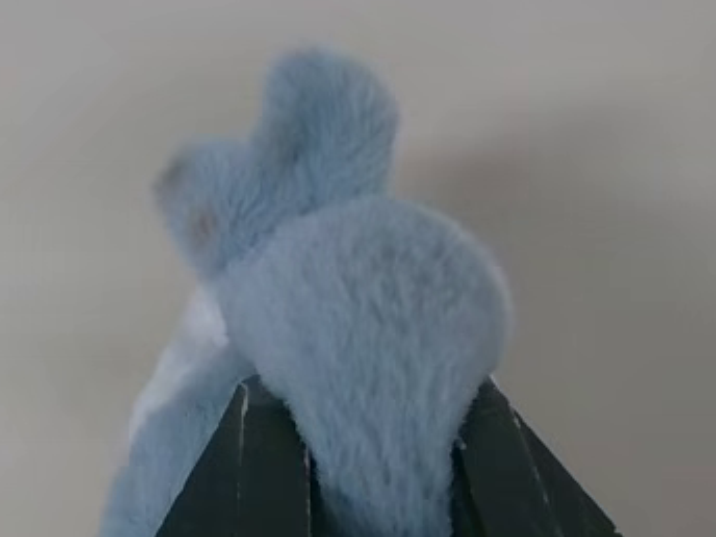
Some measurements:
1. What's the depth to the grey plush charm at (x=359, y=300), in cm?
7.7 cm
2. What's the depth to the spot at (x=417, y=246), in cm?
8.1 cm
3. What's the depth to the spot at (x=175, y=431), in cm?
9.0 cm
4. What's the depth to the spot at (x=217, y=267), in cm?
9.3 cm
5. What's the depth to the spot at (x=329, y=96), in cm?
9.9 cm
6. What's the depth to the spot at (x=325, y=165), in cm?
9.6 cm
